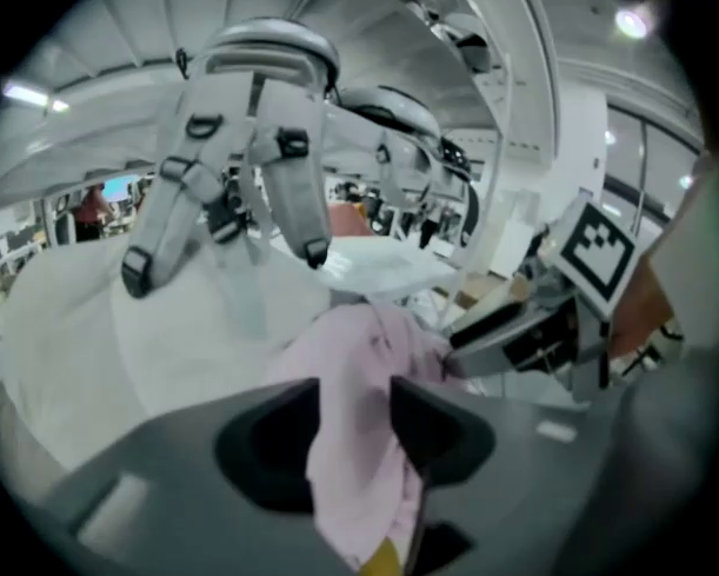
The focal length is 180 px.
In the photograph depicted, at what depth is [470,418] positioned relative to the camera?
44 mm

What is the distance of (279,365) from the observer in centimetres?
12.6

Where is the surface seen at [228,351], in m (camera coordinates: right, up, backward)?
(-0.107, -0.052, -0.120)

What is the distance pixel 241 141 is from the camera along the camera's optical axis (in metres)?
0.11

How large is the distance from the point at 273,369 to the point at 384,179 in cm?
34.1

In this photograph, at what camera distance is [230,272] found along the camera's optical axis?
0.416ft

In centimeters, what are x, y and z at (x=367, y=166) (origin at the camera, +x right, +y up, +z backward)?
(1.9, 26.9, -34.7)

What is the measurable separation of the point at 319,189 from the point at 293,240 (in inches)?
2.73

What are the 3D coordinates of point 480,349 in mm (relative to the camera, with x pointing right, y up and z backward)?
(95, -47, -118)

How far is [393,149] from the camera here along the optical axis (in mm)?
289

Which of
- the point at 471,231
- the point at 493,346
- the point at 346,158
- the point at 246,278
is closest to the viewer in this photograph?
the point at 493,346

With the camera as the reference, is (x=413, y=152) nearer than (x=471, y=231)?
Yes

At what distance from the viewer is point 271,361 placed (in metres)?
0.13

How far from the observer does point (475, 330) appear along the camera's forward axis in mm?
176

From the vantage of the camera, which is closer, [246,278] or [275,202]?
[246,278]

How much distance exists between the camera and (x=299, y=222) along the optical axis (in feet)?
0.62

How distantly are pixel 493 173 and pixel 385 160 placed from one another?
787 mm

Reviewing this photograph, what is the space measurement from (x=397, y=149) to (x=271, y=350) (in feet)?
1.30

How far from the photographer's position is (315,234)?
0.685 ft

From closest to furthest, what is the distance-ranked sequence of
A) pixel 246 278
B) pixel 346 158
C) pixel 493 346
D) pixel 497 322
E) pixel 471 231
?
pixel 493 346
pixel 246 278
pixel 497 322
pixel 346 158
pixel 471 231

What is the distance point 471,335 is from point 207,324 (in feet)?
0.85

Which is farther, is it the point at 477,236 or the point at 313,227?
the point at 477,236

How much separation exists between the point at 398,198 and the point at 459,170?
0.29 m
